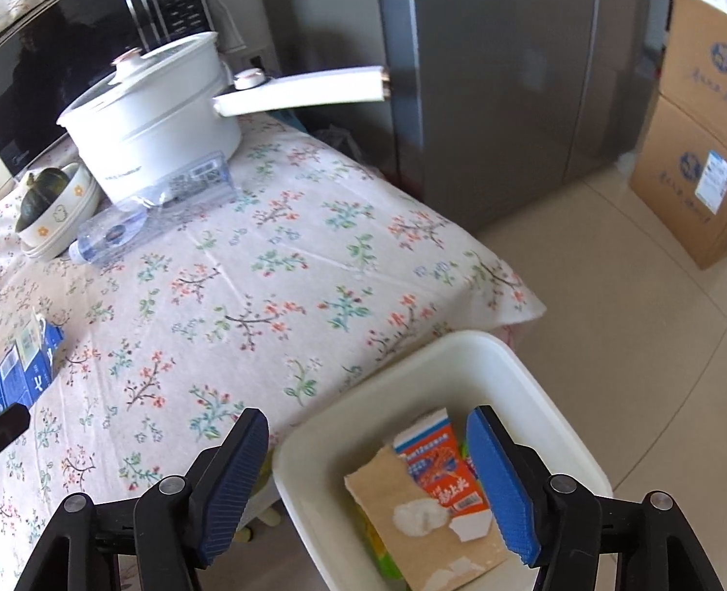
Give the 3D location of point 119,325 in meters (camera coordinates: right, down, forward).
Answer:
(-0.262, 0.029, 0.304)

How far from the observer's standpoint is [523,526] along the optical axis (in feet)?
0.198

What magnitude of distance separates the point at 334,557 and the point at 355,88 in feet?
1.486

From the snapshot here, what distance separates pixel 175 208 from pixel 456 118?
0.401 metres

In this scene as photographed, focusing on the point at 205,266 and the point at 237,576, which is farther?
the point at 237,576

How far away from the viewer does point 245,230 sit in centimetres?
35.3

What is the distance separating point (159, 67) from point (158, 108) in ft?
0.167

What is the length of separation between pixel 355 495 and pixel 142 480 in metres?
0.220

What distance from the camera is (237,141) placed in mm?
428

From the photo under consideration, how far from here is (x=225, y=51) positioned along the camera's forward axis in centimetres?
45.4

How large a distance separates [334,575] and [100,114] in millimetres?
503

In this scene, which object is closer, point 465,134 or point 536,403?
point 536,403

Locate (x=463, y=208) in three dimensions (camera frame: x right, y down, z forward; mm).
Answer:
(175, -155, 579)

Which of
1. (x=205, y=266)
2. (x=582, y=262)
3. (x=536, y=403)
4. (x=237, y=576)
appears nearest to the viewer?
(x=536, y=403)

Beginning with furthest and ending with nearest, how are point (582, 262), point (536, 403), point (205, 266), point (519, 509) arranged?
point (582, 262) > point (205, 266) > point (536, 403) > point (519, 509)

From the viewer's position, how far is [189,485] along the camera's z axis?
0.229 feet

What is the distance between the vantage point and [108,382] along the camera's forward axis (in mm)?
267

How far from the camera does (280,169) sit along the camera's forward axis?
1.321ft

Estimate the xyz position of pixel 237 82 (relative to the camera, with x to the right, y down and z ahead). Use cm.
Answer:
(-15.1, -25.6, 33.8)

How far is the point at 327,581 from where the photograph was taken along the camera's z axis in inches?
7.20

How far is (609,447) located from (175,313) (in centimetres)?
61.8

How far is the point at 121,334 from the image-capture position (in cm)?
29.7

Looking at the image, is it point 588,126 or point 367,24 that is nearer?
point 367,24
